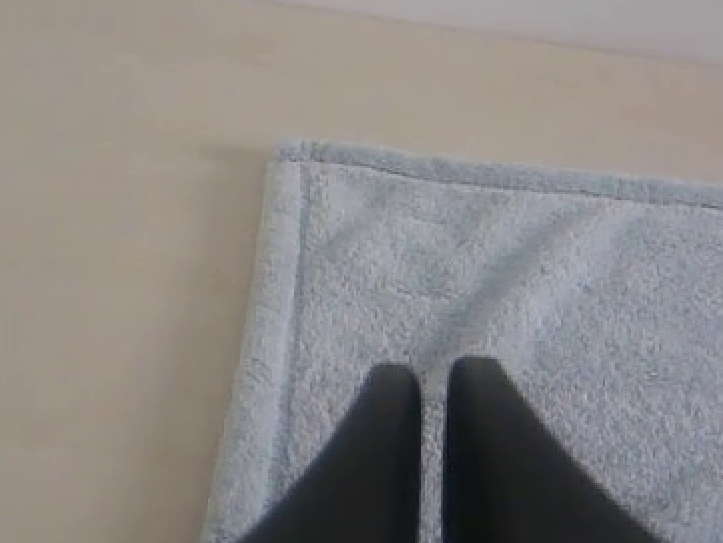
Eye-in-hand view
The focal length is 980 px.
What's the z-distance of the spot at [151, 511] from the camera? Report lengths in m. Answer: 0.327 m
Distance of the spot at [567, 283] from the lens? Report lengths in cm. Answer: 44.2 cm
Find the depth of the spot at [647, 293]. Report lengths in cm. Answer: 44.4 cm
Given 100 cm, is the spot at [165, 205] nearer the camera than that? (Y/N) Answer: Y
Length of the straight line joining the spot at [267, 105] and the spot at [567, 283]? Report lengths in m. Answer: 0.209 m
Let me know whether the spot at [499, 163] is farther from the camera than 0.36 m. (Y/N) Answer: Y
